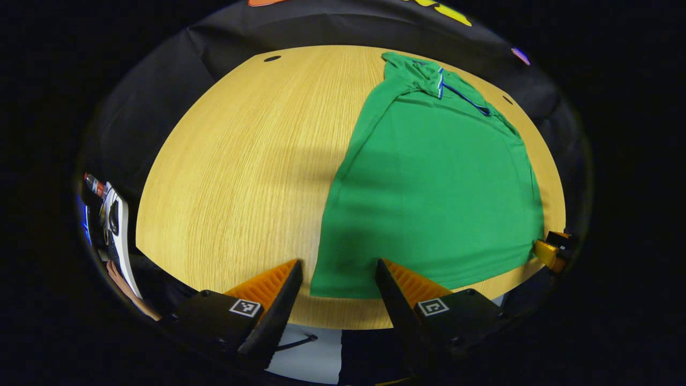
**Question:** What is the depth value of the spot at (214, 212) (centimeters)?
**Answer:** Approx. 14.6 centimeters

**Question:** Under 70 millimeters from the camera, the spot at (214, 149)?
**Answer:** No

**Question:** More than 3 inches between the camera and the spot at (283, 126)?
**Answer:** Yes

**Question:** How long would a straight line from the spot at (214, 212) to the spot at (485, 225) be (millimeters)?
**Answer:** Approx. 292 millimeters

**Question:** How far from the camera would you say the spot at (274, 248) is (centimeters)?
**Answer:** Approx. 13.6 centimeters

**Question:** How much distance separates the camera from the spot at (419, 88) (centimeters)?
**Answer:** Approx. 19.9 centimeters

